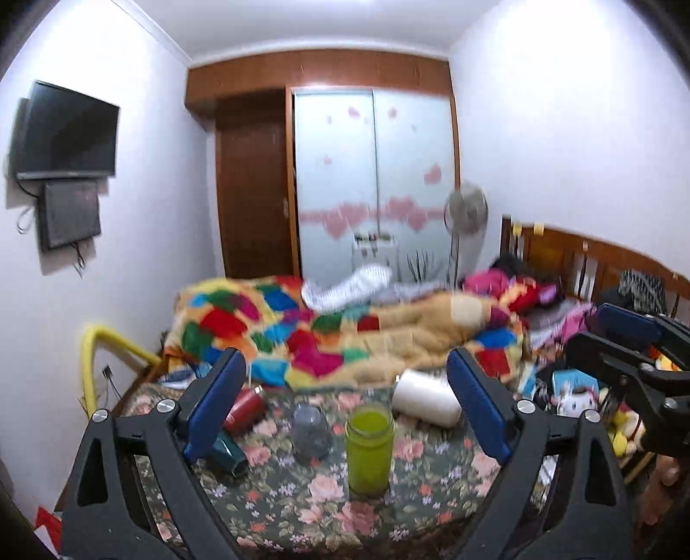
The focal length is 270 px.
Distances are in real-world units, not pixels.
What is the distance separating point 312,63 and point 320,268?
1943 mm

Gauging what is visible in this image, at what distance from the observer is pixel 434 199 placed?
2297mm

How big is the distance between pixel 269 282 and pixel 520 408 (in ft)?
4.392

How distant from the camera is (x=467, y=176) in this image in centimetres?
212.0

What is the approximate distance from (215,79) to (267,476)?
2815mm

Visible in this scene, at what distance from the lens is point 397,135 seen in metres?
2.110

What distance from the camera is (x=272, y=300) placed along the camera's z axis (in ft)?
3.848

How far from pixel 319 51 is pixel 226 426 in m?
2.720

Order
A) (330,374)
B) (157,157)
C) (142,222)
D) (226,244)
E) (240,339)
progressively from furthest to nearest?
(226,244), (157,157), (142,222), (240,339), (330,374)

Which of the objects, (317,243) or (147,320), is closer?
(147,320)

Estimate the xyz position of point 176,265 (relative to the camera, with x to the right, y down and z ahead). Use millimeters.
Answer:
(-1439, -123, 1949)

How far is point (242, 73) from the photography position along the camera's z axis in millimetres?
1758

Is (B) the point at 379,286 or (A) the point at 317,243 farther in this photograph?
(A) the point at 317,243

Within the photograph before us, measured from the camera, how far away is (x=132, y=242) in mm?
1315

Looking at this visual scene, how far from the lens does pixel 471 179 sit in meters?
2.053

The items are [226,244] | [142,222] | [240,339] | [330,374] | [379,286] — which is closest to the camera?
[330,374]

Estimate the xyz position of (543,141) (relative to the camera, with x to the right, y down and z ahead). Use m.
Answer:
(1.172, -0.816, 1.084)

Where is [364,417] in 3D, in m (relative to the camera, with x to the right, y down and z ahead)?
(0.024, 0.166, 0.293)

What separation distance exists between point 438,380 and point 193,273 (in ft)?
8.051

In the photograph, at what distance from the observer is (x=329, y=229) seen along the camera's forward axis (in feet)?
7.598

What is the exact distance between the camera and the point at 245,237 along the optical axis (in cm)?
285.0

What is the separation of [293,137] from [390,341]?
6.381 feet

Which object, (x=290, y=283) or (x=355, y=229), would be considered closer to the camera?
(x=290, y=283)
